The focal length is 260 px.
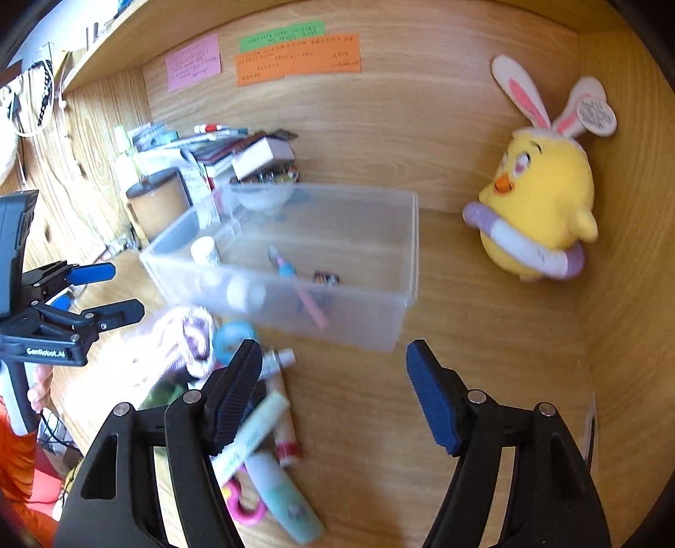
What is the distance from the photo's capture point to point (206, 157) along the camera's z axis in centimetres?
32.0

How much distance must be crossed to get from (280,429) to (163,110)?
0.61 metres

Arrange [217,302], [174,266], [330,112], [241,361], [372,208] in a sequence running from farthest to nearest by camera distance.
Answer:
[330,112]
[372,208]
[217,302]
[174,266]
[241,361]

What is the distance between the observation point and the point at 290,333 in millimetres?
234

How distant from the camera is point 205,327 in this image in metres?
0.22

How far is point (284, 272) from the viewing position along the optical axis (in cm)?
27.3

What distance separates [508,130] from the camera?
0.25 meters

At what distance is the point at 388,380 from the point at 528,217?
20.1cm

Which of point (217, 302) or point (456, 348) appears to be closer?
point (456, 348)

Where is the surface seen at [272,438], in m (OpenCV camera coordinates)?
(-0.042, 0.111, 0.157)

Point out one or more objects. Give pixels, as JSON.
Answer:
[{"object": "clear bin", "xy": [380, 325]}]

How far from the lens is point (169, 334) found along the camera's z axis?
208 mm

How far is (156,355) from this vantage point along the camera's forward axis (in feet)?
0.63

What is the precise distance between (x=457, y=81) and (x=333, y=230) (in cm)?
27.1

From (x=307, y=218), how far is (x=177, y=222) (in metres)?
0.16

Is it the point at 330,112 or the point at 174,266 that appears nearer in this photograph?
the point at 174,266

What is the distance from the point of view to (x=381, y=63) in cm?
25.5

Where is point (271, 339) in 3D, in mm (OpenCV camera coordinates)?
(-55, 54, 230)
